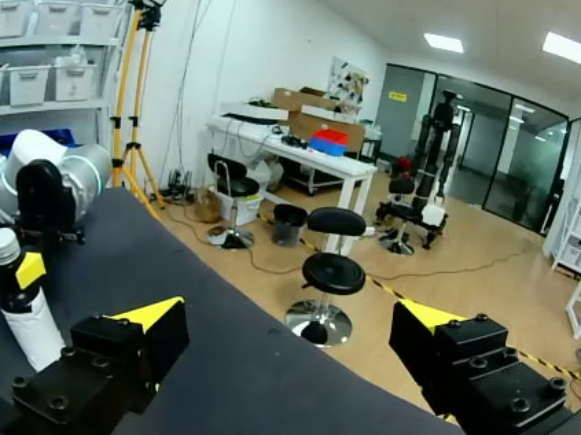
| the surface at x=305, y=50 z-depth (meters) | 3.3 |
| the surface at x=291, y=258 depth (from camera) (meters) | 2.1 |
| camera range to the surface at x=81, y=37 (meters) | 1.2 |
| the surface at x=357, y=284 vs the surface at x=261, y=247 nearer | surface at x=357, y=284 |
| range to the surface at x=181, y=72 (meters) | 2.3 |
